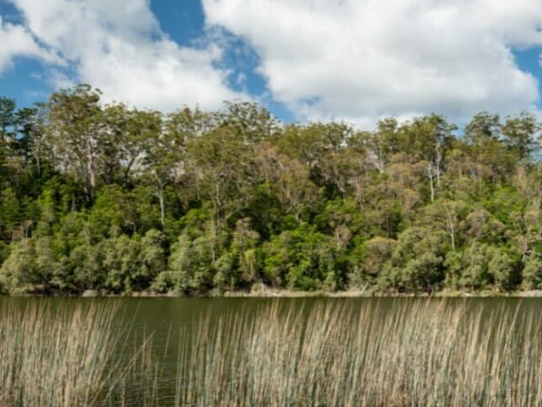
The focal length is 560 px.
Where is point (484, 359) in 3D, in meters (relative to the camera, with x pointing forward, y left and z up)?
(7.94, -3.09, -2.26)

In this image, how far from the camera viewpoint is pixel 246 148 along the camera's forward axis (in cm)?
6582

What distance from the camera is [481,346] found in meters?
7.97

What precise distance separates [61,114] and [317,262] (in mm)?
38683

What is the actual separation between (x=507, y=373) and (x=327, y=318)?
275 cm

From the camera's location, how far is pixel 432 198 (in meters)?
67.3

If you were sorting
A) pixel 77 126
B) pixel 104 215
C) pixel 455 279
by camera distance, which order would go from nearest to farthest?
pixel 455 279
pixel 104 215
pixel 77 126

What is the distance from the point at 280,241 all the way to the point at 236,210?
8.59 m

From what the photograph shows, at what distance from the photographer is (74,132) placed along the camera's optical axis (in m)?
70.9

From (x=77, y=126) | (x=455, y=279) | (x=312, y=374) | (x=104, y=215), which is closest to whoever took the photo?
(x=312, y=374)

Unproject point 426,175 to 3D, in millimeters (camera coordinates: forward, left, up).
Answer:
(77864, -21846, 3926)

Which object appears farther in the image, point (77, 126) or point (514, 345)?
point (77, 126)

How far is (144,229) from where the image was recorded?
61.1 meters

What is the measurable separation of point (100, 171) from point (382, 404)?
2815 inches

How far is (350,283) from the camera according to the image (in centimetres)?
5297

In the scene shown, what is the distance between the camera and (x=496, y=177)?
240 ft

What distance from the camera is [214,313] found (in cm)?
3138

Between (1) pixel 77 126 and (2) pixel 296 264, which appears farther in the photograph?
(1) pixel 77 126

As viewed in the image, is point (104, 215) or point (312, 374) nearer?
point (312, 374)

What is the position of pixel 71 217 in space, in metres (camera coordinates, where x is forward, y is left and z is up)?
(58.44, 20.58, -1.50)

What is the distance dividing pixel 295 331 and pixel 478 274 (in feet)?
147

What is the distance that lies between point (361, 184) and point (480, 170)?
16466 millimetres

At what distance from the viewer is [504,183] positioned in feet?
237
